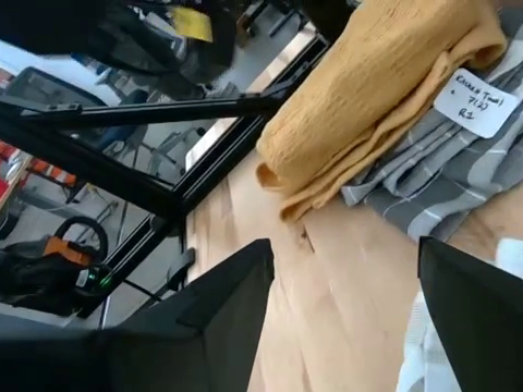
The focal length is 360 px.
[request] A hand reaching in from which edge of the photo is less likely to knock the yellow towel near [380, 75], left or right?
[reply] left
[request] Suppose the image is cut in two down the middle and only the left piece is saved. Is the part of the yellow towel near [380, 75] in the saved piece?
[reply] no
